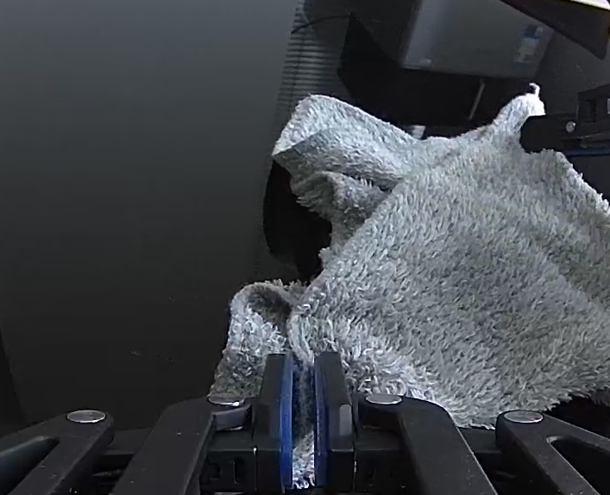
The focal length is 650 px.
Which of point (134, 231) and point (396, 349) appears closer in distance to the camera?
point (396, 349)

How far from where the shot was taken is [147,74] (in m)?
0.30

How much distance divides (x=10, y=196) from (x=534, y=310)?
0.626ft

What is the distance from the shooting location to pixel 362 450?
96mm

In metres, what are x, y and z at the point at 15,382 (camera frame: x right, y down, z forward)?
(-0.083, 0.040, 0.170)

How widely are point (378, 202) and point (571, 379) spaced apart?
89mm

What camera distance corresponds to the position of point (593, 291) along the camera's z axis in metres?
0.21

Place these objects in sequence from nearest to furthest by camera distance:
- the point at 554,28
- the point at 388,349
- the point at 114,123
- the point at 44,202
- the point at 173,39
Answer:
the point at 388,349 → the point at 44,202 → the point at 114,123 → the point at 173,39 → the point at 554,28

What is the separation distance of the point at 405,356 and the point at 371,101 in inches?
7.13

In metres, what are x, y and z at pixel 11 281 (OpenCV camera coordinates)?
(-0.096, 0.012, 0.196)

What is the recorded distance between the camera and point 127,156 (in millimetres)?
253

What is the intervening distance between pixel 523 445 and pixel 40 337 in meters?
0.15

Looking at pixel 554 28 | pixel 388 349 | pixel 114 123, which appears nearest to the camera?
pixel 388 349

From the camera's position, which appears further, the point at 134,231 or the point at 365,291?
the point at 134,231

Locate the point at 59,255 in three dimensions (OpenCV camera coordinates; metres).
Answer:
(-0.083, 0.003, 0.208)

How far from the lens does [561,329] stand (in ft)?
0.65

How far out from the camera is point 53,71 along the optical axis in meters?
0.29

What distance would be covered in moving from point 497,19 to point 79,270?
389 mm

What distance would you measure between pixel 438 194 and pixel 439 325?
0.170 feet

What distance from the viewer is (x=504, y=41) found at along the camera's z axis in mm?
431

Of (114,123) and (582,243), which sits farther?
(114,123)

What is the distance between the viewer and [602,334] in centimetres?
19.8

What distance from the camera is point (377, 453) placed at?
95mm
